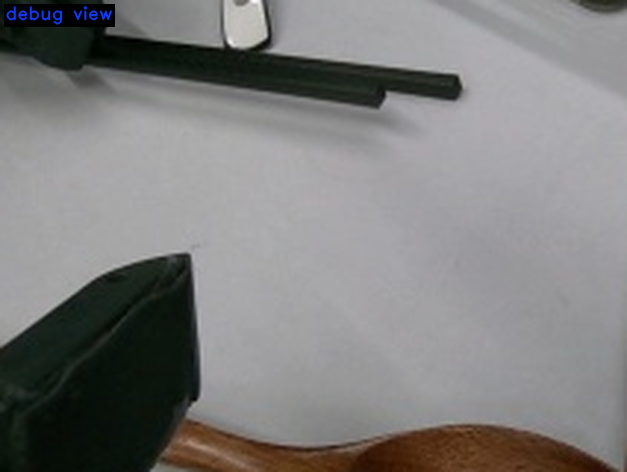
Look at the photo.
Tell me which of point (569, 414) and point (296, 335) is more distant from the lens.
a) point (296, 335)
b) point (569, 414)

a)

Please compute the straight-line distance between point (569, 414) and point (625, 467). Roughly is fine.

15mm.

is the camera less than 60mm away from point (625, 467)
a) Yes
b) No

b)

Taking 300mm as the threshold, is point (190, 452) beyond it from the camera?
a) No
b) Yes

a)

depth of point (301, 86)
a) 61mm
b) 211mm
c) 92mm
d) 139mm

b)

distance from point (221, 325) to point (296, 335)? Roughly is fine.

20mm.

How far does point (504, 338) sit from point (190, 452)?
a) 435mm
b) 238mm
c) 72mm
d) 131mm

c)

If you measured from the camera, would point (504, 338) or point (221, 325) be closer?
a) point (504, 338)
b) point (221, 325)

a)

